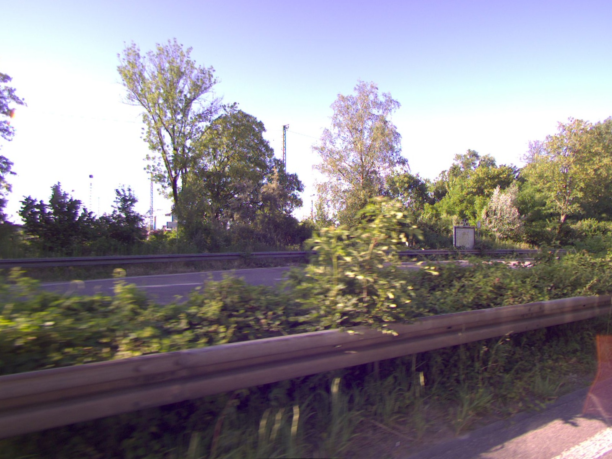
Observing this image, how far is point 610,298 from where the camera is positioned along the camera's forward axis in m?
5.46

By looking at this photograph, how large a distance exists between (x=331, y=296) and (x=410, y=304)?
1.17m

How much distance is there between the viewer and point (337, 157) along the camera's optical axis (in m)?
27.0

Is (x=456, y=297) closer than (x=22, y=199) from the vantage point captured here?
Yes

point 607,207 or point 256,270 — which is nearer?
point 256,270

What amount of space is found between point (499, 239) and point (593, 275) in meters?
31.0

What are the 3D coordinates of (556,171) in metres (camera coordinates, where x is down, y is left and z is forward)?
(-5.54, -24.79, 37.59)

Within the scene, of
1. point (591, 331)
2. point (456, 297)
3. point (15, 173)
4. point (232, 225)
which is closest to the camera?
point (456, 297)

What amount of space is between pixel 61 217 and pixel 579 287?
18.2m

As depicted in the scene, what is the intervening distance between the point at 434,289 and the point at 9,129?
39277 millimetres

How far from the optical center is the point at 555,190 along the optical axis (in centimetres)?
3831

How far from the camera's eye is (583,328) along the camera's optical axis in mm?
5192

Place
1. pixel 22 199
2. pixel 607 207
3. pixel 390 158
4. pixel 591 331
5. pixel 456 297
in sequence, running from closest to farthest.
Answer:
1. pixel 456 297
2. pixel 591 331
3. pixel 22 199
4. pixel 390 158
5. pixel 607 207

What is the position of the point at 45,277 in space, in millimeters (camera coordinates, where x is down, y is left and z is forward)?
(1653, 9259, 13300)

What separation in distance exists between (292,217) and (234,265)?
23.1ft

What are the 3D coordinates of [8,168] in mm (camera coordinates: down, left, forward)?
(-5064, 25597, 32193)

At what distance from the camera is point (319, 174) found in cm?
2856

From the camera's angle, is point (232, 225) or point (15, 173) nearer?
point (232, 225)

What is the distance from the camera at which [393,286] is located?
3063 mm

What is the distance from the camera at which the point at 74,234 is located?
639 inches

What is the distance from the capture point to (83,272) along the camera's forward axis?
46.4 feet

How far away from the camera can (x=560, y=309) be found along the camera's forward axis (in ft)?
15.3

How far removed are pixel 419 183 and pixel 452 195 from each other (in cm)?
643
